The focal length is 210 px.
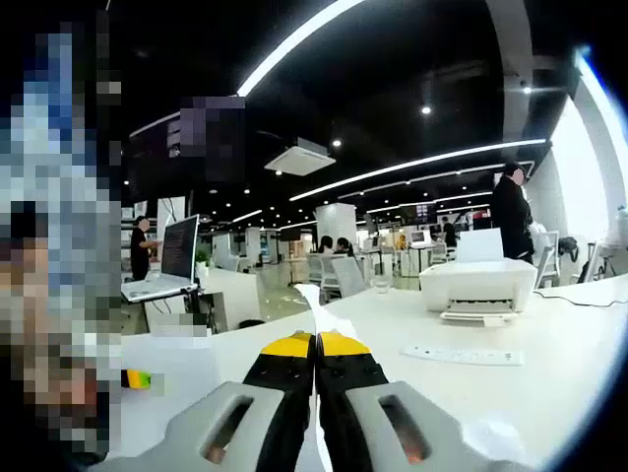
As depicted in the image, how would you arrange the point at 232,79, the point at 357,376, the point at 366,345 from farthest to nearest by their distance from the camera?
the point at 232,79 > the point at 366,345 > the point at 357,376

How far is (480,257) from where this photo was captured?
2.208 ft

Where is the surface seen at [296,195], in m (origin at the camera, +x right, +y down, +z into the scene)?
(-0.439, -1.031, 5.210)

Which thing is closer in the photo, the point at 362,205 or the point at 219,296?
the point at 219,296

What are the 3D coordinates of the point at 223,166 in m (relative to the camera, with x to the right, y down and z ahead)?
(-0.328, -0.256, 0.676)

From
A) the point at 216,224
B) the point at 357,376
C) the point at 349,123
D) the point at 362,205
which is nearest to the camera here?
the point at 357,376

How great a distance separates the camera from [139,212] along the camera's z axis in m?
3.28

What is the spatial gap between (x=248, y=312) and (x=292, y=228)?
3.48m

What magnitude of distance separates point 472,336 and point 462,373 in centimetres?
17.2

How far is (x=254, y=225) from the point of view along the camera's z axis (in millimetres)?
5146

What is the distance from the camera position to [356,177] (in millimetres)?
4774

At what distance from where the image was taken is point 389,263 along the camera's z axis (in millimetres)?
4335

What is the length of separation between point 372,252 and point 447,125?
2.64 m

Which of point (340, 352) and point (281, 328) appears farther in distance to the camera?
point (281, 328)

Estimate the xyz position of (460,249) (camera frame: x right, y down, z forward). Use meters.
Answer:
(0.655, 0.059, 0.760)

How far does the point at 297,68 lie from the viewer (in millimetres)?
1740

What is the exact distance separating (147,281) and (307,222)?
4.85m

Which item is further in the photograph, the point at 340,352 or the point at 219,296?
the point at 219,296

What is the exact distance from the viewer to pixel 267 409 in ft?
0.15

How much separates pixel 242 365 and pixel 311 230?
199.05 inches

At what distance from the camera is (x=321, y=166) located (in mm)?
3637

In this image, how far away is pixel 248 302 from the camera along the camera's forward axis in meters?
2.00

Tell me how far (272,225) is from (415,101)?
424.6cm
